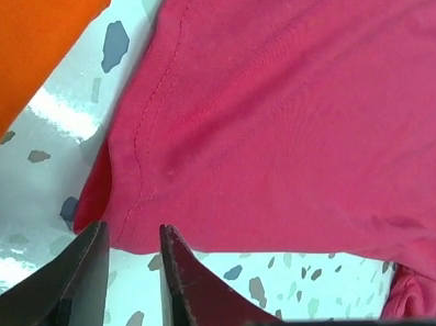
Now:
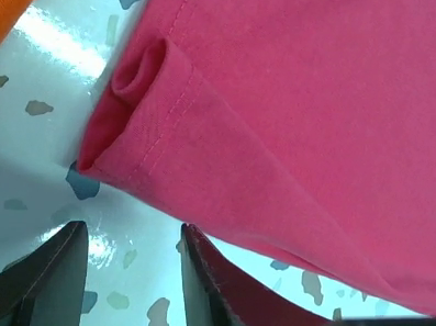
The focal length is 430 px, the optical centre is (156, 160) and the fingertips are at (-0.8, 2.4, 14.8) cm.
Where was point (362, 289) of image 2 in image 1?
[297, 291]
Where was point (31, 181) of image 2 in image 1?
[32, 218]
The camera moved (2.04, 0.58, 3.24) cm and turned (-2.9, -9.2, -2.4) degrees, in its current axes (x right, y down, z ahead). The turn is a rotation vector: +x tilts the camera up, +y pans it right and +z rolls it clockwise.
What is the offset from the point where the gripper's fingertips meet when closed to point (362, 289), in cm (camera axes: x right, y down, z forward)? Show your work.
Same point in image 1: (297, 291)
Lens distortion: small
With the camera's turn undone = (297, 291) rotated by (2.9, 9.2, 2.4) degrees = (370, 283)
Shift in x = 370 - 362 = 8 px, too small to triangulate
Depth: about 25.0 cm
Right of the camera: about 12.1 cm
Down from the camera: about 7.6 cm
From the fingertips = (right, down, depth) - fingertips = (12.1, 7.6, 25.0) - (-0.8, 2.4, 14.8) = (12.9, 5.2, 10.2) cm
Would closing now pinch that exact spot? no
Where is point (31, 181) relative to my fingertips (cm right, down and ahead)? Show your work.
Same point in image 1: (32, 218)
Lens distortion: small
With the camera's turn undone = (32, 218) rotated by (2.9, 9.2, 2.4) degrees = (103, 191)
Shift in x = 103 - 31 = 72 px
Pixels from centre = 103 - 156 = -53 px
Depth = (focal length * move right - pixels from centre * move ahead) / shift = (430 * 2.04 - (-53) * 3.24) / 72 = (877.2 - (-171.72)) / 72 = 1048.92 / 72 = 14.6 cm
Right of the camera = (x - centre x) * depth / focal length = (31 - 156) * 14.6 / 430 = -4.2 cm
Down from the camera = (y - centre y) * depth / focal length = (181 - 160) * 14.6 / 430 = 0.7 cm
From the fingertips = (right, down, depth) - fingertips = (-4.2, 0.7, 14.6) - (-0.8, 2.4, 14.8) = (-3.4, -1.7, -0.2) cm
Would closing now pinch that exact spot? maybe
